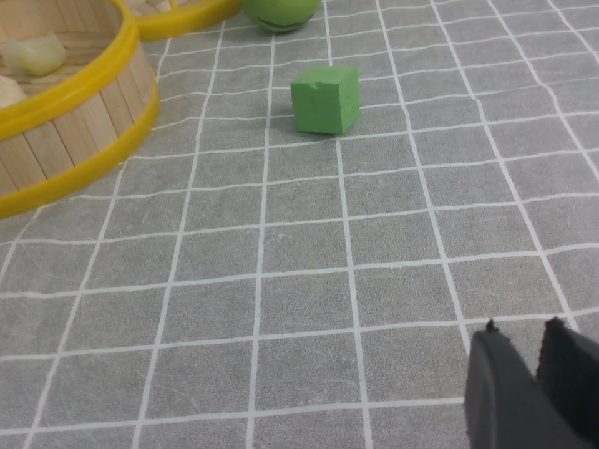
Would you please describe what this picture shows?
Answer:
The picture shows a grey surface with a white grid pattern, with a green block, part of a rounded green object and yellow-rimmed round containers towards the top, and dark gripper fingers at the lower right.
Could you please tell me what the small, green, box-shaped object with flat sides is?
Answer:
It appears to be a green block or cube.
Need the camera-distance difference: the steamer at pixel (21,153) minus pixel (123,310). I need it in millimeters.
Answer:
roughly 50 millimetres
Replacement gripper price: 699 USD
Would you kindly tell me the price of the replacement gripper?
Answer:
The replacement gripper costs 699 USD.
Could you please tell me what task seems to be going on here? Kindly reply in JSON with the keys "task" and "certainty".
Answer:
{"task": "possibly moving or picking up objects on a tabletop", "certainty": "low"}
